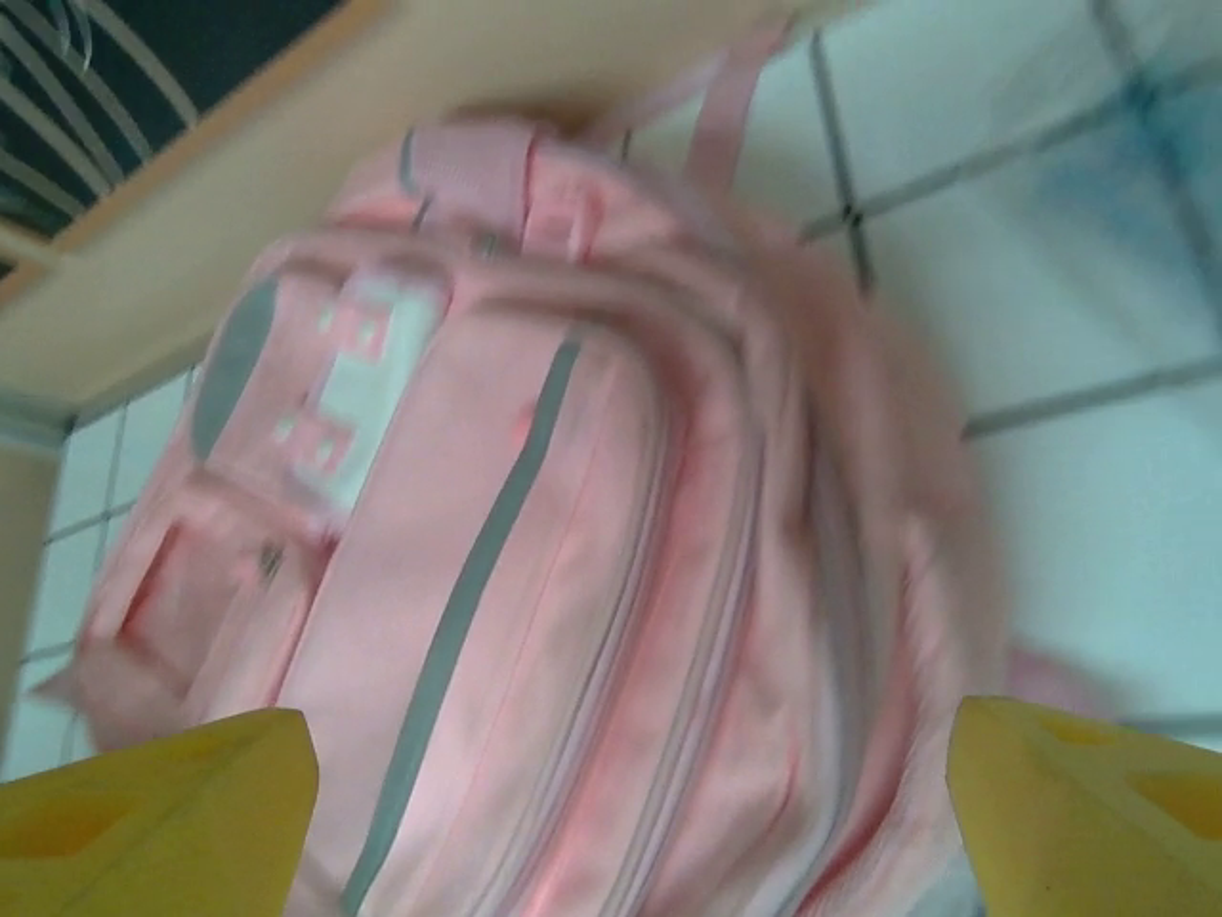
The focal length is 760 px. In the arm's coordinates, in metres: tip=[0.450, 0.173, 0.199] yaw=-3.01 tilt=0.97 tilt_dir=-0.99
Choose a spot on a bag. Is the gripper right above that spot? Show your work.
Bag: pixel (558, 486)
Spot straight below the gripper: (897, 747)
Gap right in the image ≈ -0.091 m
Gap up in the image ≈ 0.084 m
Image right, in the arm's axes = (cos(yaw), sin(yaw)) = (cos(-3.01), sin(-3.01)) = (-0.991, -0.131)
Image up, in the arm's axes = (-sin(yaw), cos(yaw)) = (0.131, -0.991)
Move = gap right × image right + gap up × image up = -0.091 × (-0.991, -0.131) + 0.084 × (0.131, -0.991) = (0.101, -0.071) m
Target = tip + move = (0.450, 0.173) + (0.101, -0.071) = (0.551, 0.102) m
Length of the move = √(0.101² + (-0.071)²) = 0.123 m
Lined up (within 0.02 m)? 0.123 ≥ 0.02, so no
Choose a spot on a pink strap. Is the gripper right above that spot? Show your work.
Pink strap: pixel (728, 100)
Spot straight below the gripper: (897, 747)
Gap right in the image ≈ -0.046 m
Gap up in the image ≈ 0.288 m
Image right, in the arm's axes = (cos(yaw), sin(yaw)) = (cos(-3.01), sin(-3.01)) = (-0.991, -0.131)
Image up, in the arm's axes = (-sin(yaw), cos(yaw)) = (0.131, -0.991)
Move = gap right × image right + gap up × image up = -0.046 × (-0.991, -0.131) + 0.288 × (0.131, -0.991) = (0.083, -0.279) m
Target = tip + move = (0.450, 0.173) + (0.083, -0.279) = (0.533, -0.106) m
Length of the move = √(0.083² + (-0.279)²) = 0.291 m
Lined up (within 0.02 m)? 0.291 ≥ 0.02, so no
